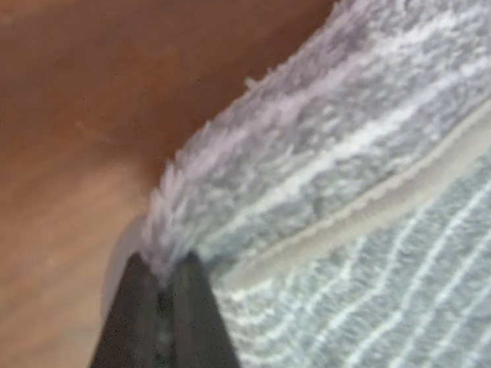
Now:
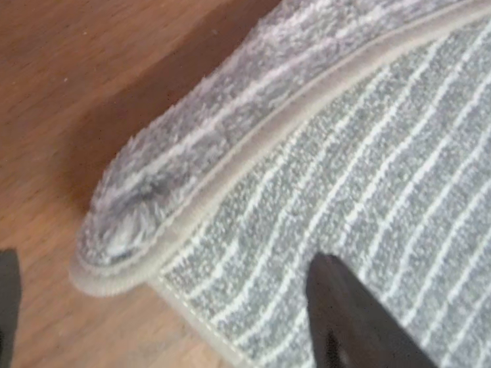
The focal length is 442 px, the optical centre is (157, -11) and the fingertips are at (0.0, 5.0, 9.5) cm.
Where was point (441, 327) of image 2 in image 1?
[425, 333]
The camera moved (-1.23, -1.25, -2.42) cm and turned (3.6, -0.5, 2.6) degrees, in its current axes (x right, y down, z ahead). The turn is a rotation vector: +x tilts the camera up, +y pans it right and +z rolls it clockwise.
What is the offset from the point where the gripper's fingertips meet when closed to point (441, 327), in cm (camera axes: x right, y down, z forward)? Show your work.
Same point in image 1: (425, 333)
Lens distortion: small, but non-square pixels can throw off triangulation
Depth by eye ≈ 17.2 cm
Right of the camera ≈ 11.1 cm
Down from the camera ≈ 12.3 cm
Offset = (right, down, depth) − fingertips = (11.1, 12.3, 17.2) − (0.0, 5.0, 9.5) = (11.1, 7.3, 7.7) cm
Would closing now pinch that exact spot? no
